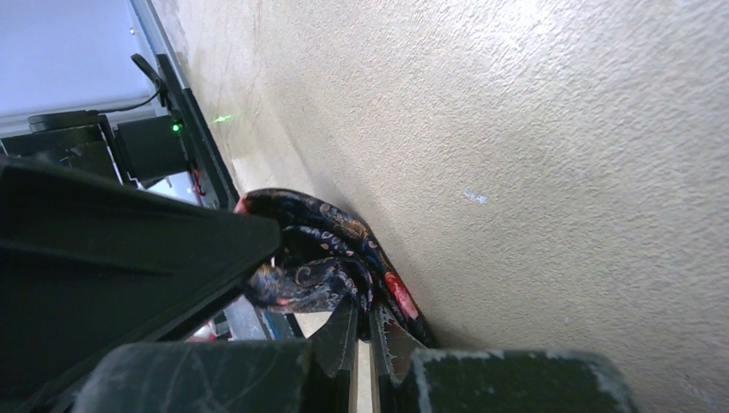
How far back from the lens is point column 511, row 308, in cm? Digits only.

9.3

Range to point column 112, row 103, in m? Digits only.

0.641

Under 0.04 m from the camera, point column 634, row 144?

No.

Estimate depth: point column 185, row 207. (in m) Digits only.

0.125

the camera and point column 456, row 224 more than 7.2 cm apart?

Yes.

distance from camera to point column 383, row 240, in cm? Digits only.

13.7

